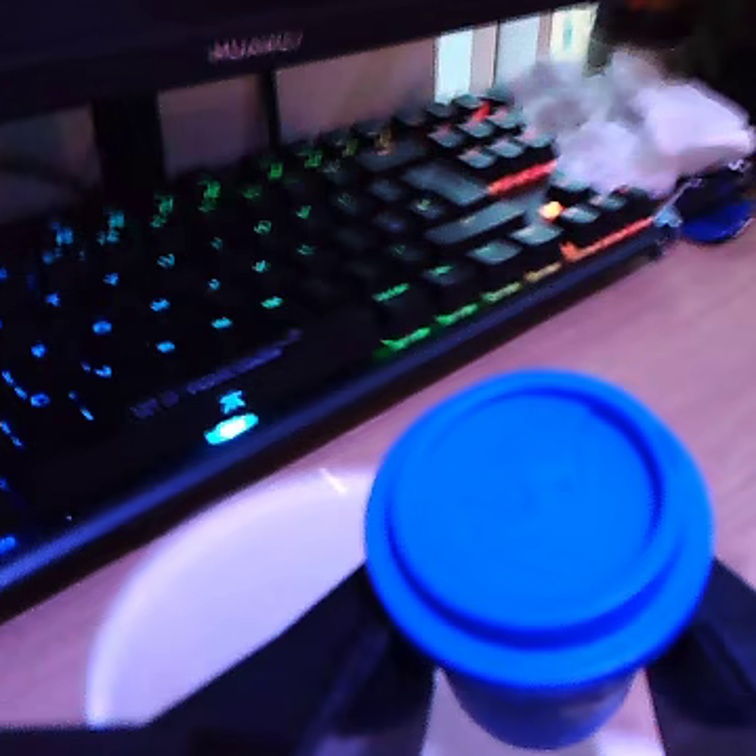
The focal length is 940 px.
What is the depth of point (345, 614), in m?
0.10
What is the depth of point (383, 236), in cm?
35.1
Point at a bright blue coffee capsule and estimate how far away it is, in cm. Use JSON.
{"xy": [538, 534], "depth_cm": 9.5}
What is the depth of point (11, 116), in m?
0.24
